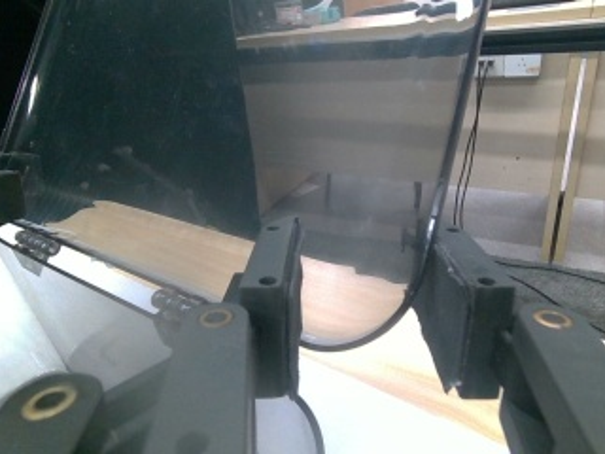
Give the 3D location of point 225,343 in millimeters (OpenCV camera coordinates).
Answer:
(-11, 17, 62)

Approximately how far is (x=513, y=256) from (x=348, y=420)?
53.96 inches

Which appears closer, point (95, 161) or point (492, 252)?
point (95, 161)

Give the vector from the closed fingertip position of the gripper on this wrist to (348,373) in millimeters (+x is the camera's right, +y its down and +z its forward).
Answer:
(10, 70, 102)

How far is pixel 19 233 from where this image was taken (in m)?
0.189

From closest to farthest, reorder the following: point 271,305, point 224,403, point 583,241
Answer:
point 224,403 → point 271,305 → point 583,241

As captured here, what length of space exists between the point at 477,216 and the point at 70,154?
1566mm

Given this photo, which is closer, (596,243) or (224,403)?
(224,403)

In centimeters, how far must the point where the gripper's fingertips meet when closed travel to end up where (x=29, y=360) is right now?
24.2

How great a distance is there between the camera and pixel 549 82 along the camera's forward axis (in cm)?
101.2

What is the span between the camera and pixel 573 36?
2.171 ft

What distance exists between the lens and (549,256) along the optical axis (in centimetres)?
125.7

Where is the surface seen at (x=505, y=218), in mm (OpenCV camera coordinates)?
(770, -32, 1513)

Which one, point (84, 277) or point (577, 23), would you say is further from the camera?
point (577, 23)

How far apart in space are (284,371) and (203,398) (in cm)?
2.7

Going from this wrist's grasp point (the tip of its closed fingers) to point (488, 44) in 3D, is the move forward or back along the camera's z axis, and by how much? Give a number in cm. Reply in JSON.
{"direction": "forward", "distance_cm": 62.5}

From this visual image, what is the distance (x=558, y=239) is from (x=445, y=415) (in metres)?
1.262

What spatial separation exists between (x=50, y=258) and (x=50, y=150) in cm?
7.7

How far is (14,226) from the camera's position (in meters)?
0.201

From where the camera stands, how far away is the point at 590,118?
1011 mm

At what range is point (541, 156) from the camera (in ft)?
3.647

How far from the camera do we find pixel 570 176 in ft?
3.629

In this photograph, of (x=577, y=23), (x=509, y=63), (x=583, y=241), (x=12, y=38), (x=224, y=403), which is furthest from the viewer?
(x=583, y=241)

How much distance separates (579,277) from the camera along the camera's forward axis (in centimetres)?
122.1

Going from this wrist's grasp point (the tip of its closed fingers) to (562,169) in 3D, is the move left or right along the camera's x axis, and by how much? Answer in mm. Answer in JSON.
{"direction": "right", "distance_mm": 709}

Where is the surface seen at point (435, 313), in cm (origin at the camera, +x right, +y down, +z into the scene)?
(2.7, 1.8, 8.2)

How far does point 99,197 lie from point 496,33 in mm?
764
